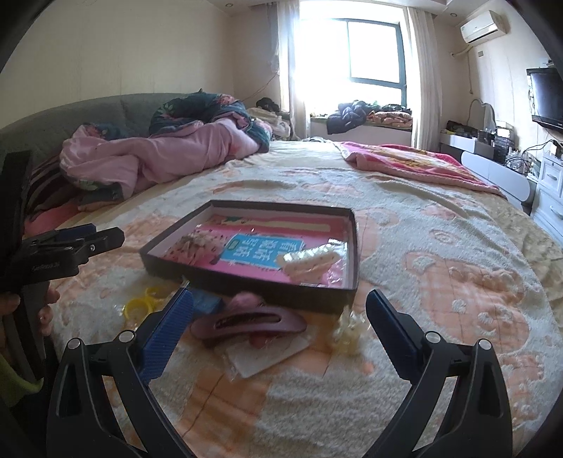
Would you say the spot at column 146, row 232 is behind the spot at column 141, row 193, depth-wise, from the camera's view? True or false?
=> false
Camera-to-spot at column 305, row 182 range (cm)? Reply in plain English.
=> I'd say 65.6 cm.
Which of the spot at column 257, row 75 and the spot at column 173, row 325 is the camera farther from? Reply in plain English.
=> I'd go with the spot at column 257, row 75.
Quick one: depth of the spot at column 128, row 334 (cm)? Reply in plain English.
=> I'd estimate 6.2 cm.
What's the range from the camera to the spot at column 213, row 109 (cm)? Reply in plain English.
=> Its depth is about 122.4 cm.
